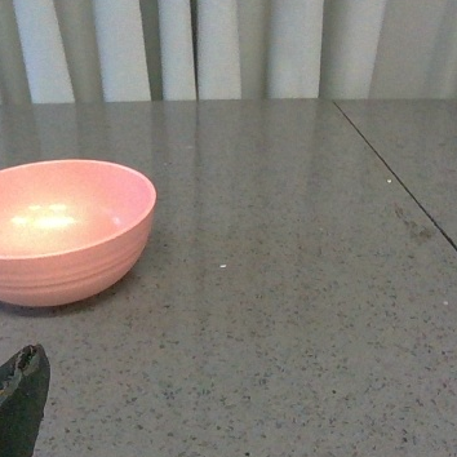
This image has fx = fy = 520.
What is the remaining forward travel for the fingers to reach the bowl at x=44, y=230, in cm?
25.5 cm

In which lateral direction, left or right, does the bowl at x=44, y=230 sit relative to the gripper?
Left

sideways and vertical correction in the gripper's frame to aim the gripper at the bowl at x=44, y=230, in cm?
12.3 cm to the left / 11.4 cm down

